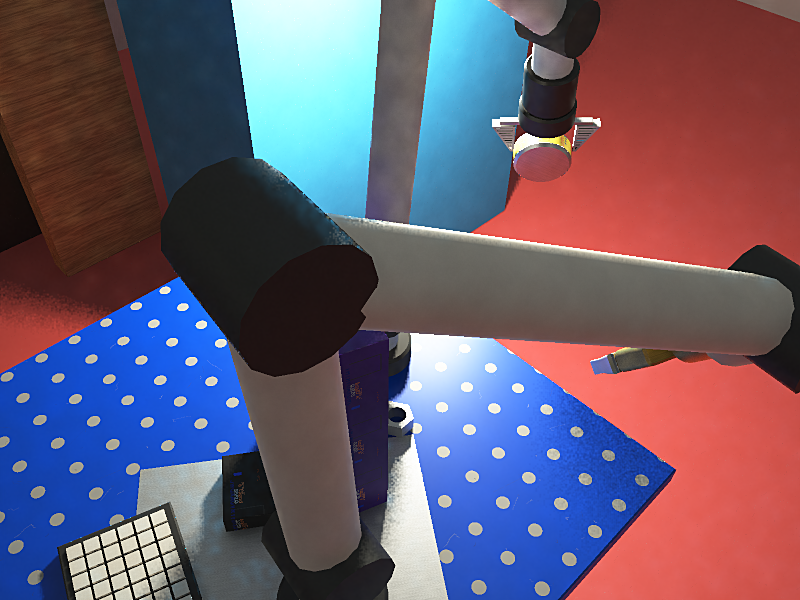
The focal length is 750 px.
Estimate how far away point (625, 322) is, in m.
0.532
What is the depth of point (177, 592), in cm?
81.1
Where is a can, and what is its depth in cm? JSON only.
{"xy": [542, 157], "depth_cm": 109.2}
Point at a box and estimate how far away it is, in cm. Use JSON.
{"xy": [245, 492], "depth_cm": 88.7}
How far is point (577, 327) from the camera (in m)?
0.516
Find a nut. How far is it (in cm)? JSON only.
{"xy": [399, 412], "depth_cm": 99.4}
